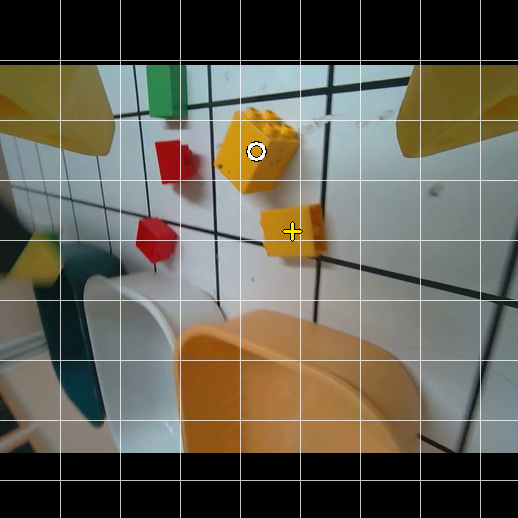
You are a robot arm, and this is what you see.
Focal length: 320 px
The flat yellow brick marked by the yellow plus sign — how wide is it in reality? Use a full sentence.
The flat yellow brick marked by the yellow plus sign has a width of 41 mm.

